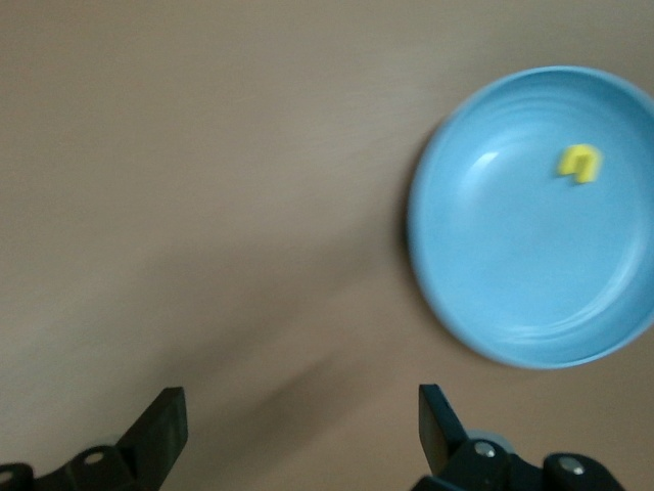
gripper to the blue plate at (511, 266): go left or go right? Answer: Right
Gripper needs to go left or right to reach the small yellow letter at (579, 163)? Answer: Right
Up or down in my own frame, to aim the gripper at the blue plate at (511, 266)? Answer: Up
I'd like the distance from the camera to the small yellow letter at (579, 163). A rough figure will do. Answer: About 27 centimetres
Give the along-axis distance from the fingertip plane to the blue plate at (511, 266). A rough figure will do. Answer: About 11 centimetres
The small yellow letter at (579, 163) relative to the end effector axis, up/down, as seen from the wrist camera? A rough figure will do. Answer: Up by 10 centimetres
